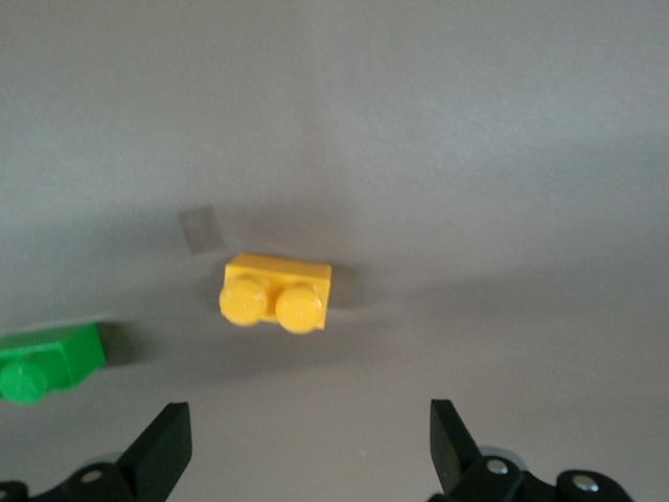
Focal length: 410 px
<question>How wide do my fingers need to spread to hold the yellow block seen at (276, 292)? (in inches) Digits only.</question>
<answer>2.4</answer>
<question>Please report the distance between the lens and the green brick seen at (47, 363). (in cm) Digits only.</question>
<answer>23.3</answer>
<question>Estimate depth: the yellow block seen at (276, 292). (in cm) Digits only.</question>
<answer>24.0</answer>
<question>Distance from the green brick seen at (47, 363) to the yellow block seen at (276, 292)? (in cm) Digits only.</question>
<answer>13.9</answer>
